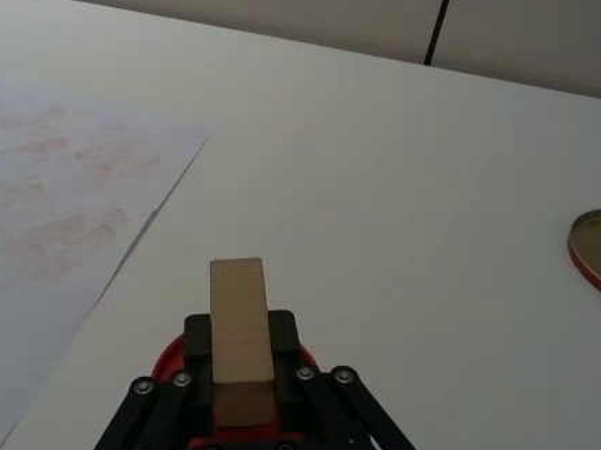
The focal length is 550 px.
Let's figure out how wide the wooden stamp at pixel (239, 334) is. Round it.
Approx. 2 centimeters
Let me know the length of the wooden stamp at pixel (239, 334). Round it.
Approx. 5 centimeters
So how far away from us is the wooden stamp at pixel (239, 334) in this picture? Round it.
Approx. 17 centimeters
